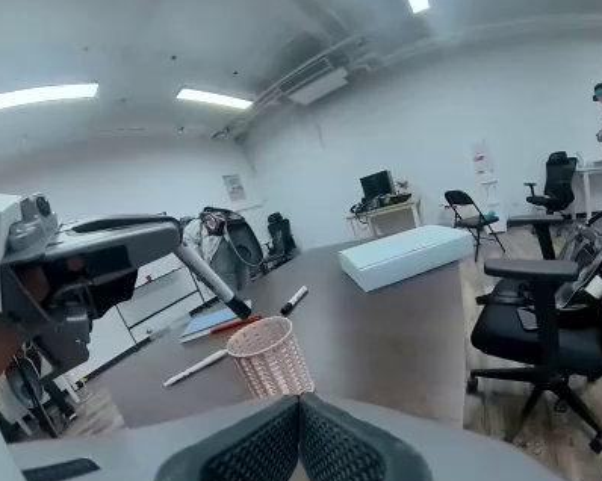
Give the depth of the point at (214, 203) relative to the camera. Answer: ~4237 millimeters.
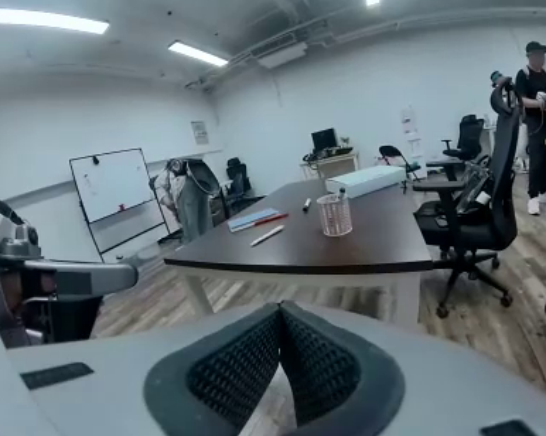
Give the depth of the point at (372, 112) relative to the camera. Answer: ~3480 millimeters.
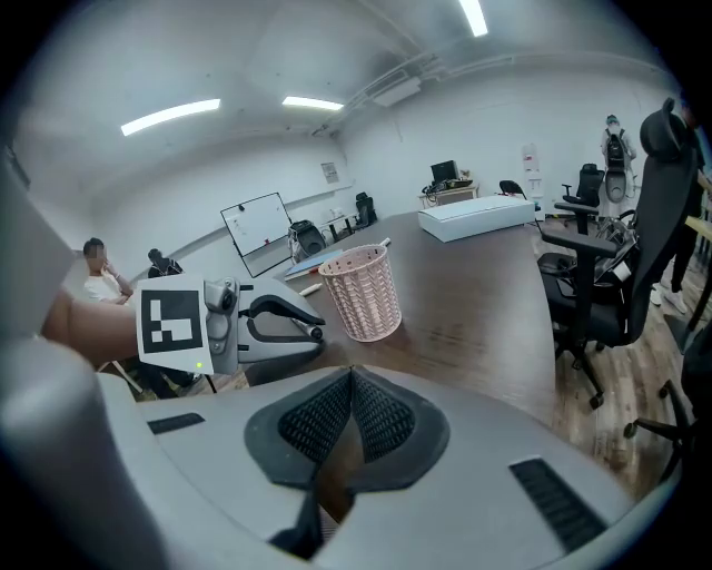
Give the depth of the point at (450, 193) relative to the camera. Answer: ~2352 millimeters.
